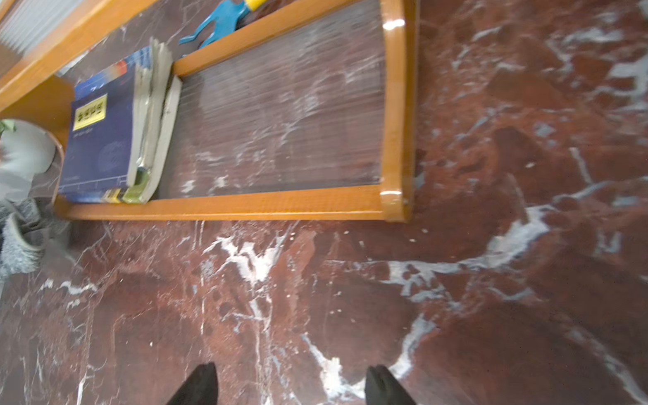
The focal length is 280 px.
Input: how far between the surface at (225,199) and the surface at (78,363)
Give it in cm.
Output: 30.1 centimetres.
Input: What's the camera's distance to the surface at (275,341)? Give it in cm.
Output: 20.5 centimetres.
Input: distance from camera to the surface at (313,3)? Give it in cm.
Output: 26.0 centimetres.
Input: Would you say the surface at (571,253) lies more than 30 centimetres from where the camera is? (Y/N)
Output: N.
